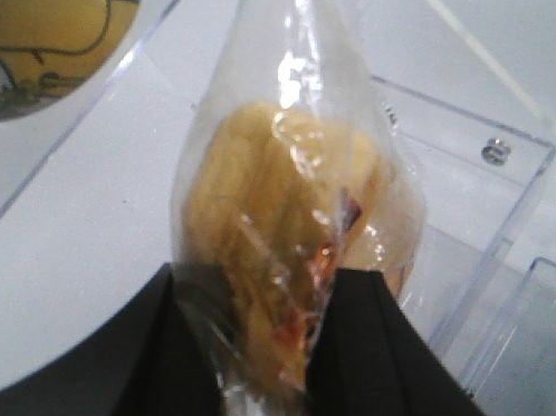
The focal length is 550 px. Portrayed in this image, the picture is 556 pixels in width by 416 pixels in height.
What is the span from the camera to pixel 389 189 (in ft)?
0.451

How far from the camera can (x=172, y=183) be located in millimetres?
347

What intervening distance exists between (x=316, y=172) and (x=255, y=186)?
0.012 meters

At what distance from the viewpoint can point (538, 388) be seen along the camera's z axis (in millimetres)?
242

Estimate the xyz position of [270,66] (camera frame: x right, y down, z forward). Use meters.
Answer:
(-0.003, -0.064, 0.246)

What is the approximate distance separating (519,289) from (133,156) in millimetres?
246

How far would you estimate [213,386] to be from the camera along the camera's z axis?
8.8cm

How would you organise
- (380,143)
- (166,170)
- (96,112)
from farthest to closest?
1. (96,112)
2. (166,170)
3. (380,143)

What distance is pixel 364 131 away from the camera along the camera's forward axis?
0.170m

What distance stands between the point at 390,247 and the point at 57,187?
0.302 m

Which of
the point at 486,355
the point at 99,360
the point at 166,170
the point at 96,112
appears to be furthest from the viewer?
the point at 96,112

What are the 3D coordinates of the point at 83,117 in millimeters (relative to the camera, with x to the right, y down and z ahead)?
(-141, -65, 393)

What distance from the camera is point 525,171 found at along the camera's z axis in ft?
0.921

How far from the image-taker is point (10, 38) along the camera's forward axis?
4.12 inches

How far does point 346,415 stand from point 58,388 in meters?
0.038

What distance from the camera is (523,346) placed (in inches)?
9.84

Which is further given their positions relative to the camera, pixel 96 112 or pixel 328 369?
pixel 96 112

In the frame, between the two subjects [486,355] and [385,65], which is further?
[385,65]

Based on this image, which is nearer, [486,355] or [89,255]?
[486,355]

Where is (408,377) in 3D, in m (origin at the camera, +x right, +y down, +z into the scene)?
(0.019, 0.025, 0.084)

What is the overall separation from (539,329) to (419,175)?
9.4 cm

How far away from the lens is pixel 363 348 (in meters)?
0.089

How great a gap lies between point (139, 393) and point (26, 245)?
322 millimetres
